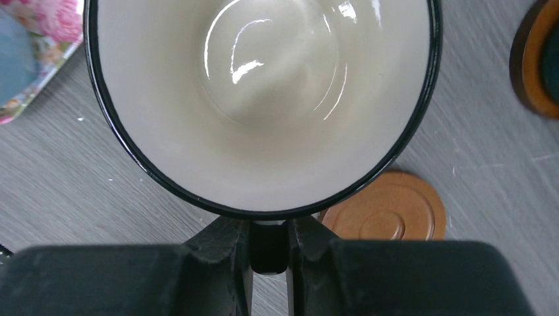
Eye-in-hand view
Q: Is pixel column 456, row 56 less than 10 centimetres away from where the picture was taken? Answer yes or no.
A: No
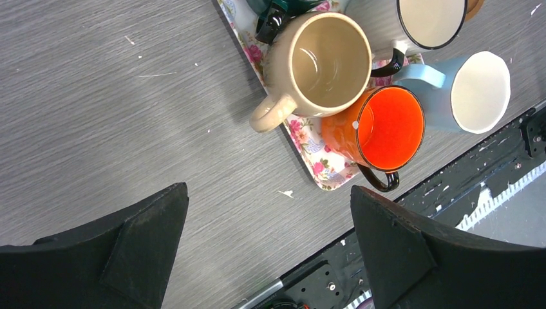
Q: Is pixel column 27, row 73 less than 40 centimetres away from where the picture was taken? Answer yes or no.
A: Yes
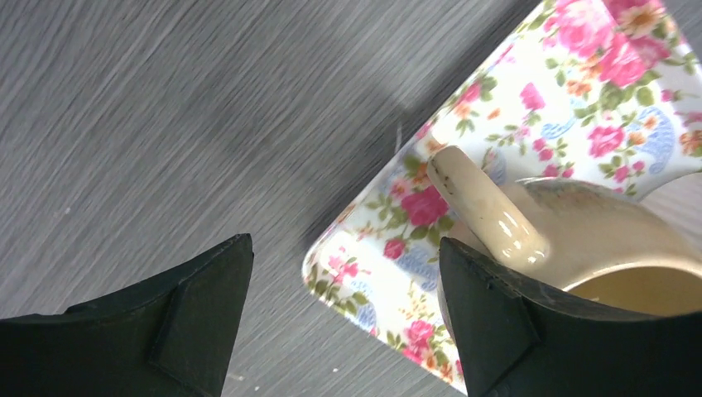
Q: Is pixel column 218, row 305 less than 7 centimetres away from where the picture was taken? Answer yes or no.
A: No
